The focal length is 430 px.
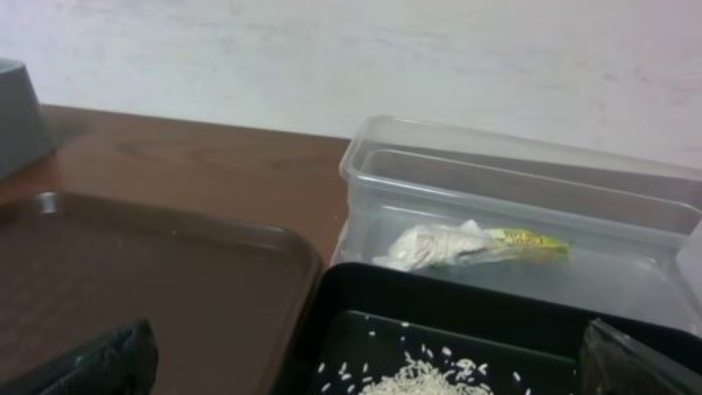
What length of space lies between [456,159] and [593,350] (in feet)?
1.070

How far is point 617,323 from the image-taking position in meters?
0.282

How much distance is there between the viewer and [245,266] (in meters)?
0.361

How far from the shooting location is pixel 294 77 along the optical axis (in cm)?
58.3

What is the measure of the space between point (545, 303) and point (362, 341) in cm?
13.0

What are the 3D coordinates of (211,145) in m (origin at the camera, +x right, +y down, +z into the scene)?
(-0.183, -0.068, 0.565)

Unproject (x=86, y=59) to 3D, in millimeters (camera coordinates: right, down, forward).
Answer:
(-369, -192, 602)

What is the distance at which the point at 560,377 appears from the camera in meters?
0.288

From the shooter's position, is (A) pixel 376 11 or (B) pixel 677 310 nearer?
(B) pixel 677 310

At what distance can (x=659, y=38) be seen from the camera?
51.0cm

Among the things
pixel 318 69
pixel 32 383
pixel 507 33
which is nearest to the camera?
pixel 32 383

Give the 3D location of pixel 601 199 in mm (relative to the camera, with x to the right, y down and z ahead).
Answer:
(234, 2, 392)

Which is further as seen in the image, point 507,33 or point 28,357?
point 507,33

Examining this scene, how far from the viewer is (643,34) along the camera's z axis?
0.510 meters

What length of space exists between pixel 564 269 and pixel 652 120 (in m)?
0.331

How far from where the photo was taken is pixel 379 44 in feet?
1.802

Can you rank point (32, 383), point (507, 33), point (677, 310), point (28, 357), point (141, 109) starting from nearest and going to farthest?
1. point (32, 383)
2. point (28, 357)
3. point (677, 310)
4. point (507, 33)
5. point (141, 109)

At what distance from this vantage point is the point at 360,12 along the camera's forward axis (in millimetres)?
533

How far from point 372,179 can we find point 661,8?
45.3 centimetres

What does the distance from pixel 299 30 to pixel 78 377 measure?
0.537m

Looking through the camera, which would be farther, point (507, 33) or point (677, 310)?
point (507, 33)

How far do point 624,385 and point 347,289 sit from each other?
249 mm

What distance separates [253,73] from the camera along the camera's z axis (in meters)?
0.586
